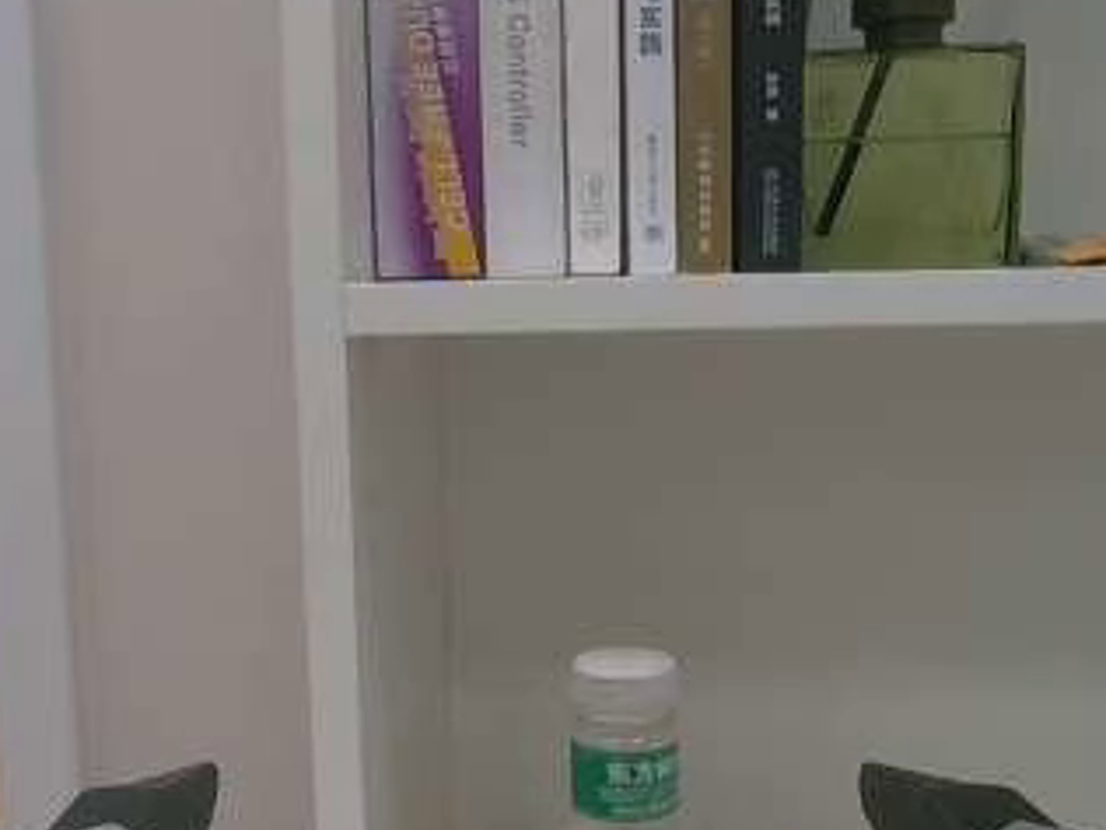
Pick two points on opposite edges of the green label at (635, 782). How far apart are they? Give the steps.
Physical size ≈ 3.9 cm
Edges: (572, 782), (677, 782)
Size in pixels = 677 − 572 = 105 px
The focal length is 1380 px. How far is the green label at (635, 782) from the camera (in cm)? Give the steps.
Depth = focal length × physical size / size in pixels = 1380 × 3.9 / 105 = 51.3 cm
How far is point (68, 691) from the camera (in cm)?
75.4
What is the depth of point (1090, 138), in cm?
66.1
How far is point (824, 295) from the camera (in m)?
0.455
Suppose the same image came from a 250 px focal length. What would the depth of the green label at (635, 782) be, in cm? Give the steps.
Depth = focal length × physical size / size in pixels = 250 × 3.9 / 105 = 9.3 cm
